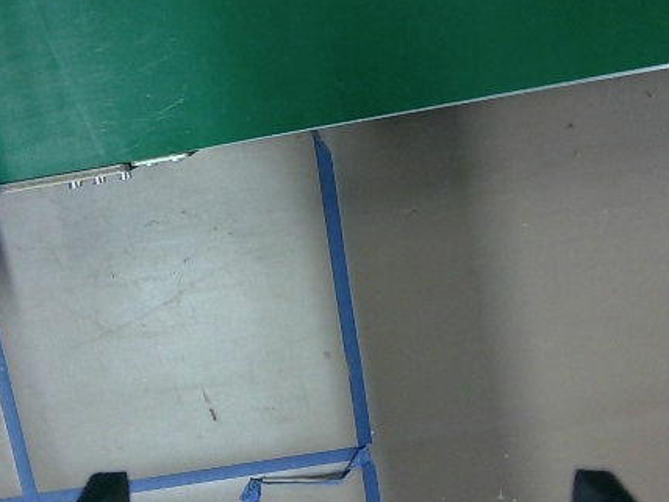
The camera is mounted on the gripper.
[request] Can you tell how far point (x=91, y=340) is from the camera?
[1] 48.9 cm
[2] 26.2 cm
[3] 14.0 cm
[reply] [1]
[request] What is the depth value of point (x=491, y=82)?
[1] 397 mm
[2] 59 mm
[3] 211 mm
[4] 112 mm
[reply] [1]
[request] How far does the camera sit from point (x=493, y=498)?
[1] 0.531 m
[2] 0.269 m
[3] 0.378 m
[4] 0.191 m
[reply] [1]
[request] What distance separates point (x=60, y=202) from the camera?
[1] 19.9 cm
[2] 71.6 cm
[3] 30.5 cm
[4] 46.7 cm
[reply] [4]
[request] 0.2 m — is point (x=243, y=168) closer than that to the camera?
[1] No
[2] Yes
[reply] [1]
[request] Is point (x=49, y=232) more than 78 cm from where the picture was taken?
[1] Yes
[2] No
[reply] [2]
